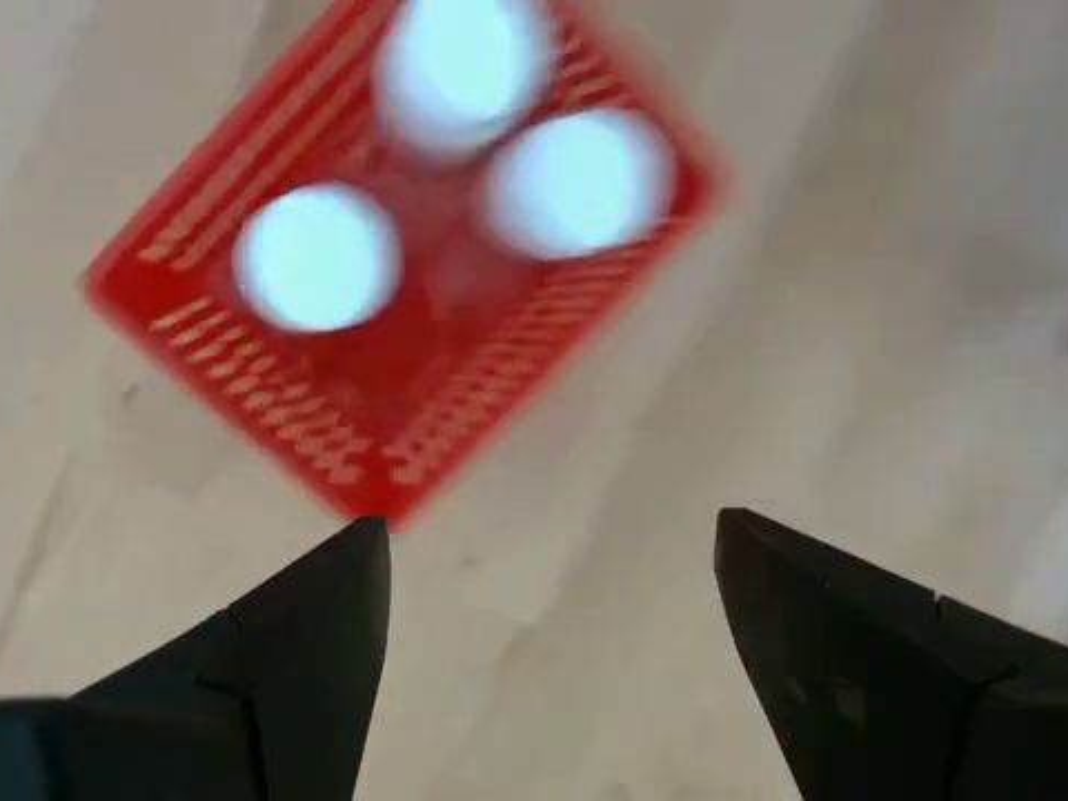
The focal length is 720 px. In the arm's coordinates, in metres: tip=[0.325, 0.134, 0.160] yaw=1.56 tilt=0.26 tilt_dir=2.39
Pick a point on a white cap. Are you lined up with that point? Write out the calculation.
White cap: pixel (314, 248)
Spot straight below the gripper: (436, 392)
Offset right in the image: about -0.039 m
Offset up in the image: about 0.049 m
Image right, in the arm's axes = (cos(yaw), sin(yaw)) = (cos(1.56), sin(1.56)) = (0.011, 1.000)
Image up, in the arm's axes = (-sin(yaw), cos(yaw)) = (-1.000, 0.011)
Move = offset right * image right + offset up * image up = -0.039 * (0.011, 1.000) + 0.049 * (-1.000, 0.011) = (-0.049, -0.038) m
Target = tip + move = (0.325, 0.134) + (-0.049, -0.038) = (0.276, 0.096) m
Length of the move = sqrt((-0.049)^2 + (-0.038)^2) = 0.062 m
Lined up (within 0.02 m)? 0.062 >= 0.02, so no
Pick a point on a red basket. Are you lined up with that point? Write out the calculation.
Red basket: pixel (370, 401)
Spot straight below the gripper: (436, 392)
Offset right in the image: about -0.024 m
Offset up in the image: about -0.002 m
Image right, in the arm's axes = (cos(yaw), sin(yaw)) = (cos(1.56), sin(1.56)) = (0.011, 1.000)
Image up, in the arm's axes = (-sin(yaw), cos(yaw)) = (-1.000, 0.011)
Move = offset right * image right + offset up * image up = -0.024 * (0.011, 1.000) + (-0.002) * (-1.000, 0.011) = (0.002, -0.024) m
Target = tip + move = (0.325, 0.134) + (0.002, -0.024) = (0.327, 0.110) m
Length of the move = sqrt(0.002^2 + (-0.024)^2) = 0.024 m
Lined up (within 0.02 m)? 0.024 >= 0.02, so no
